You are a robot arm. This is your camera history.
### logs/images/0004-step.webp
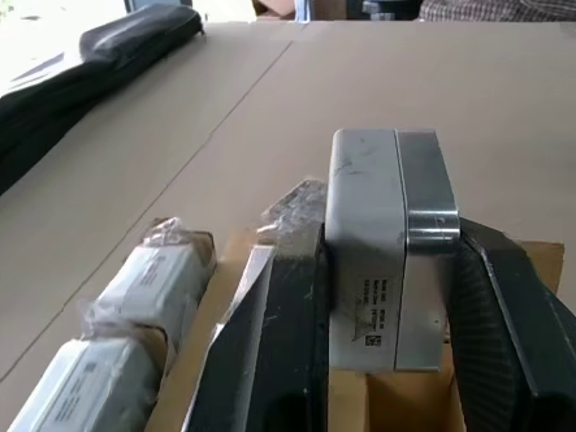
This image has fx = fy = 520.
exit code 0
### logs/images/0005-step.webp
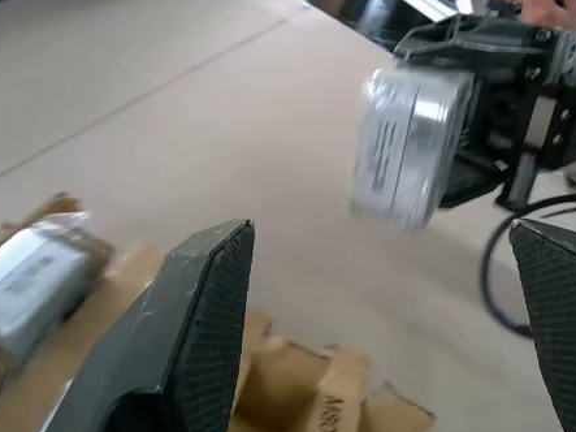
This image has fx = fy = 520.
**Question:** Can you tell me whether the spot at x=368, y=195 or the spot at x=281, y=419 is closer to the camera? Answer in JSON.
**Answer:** {"answer": "spot at x=368, y=195"}

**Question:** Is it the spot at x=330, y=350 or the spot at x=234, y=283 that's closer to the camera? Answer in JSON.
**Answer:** {"answer": "spot at x=234, y=283"}

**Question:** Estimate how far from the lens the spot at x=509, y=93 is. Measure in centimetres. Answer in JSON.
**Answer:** {"answer_cm": 19.4}

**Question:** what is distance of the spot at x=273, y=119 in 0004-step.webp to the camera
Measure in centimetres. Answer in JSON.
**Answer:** {"answer_cm": 43.0}

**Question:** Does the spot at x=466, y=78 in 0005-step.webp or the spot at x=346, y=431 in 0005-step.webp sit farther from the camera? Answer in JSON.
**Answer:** {"answer": "spot at x=346, y=431 in 0005-step.webp"}

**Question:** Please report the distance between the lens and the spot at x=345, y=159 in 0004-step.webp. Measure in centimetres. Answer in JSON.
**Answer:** {"answer_cm": 10.2}

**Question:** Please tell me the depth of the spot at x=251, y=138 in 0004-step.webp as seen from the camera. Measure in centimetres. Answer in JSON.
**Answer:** {"answer_cm": 40.3}

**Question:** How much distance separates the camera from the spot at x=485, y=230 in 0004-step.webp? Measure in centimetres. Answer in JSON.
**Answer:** {"answer_cm": 8.8}

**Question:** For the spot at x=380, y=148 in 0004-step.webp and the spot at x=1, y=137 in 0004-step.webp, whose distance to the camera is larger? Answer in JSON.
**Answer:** {"answer": "spot at x=1, y=137 in 0004-step.webp"}

